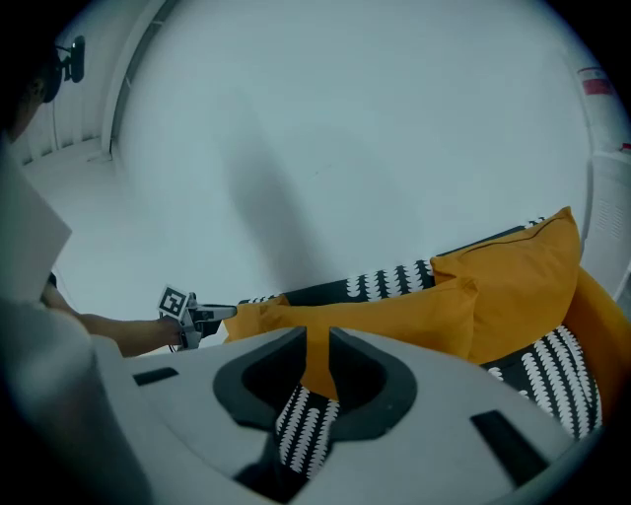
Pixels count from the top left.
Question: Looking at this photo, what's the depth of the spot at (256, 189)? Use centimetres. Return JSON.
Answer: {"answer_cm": 47.9}

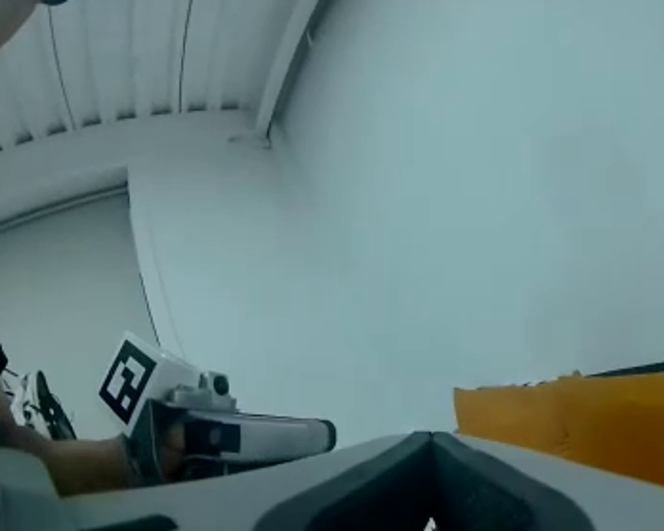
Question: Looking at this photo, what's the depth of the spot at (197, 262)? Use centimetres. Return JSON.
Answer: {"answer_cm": 177.5}

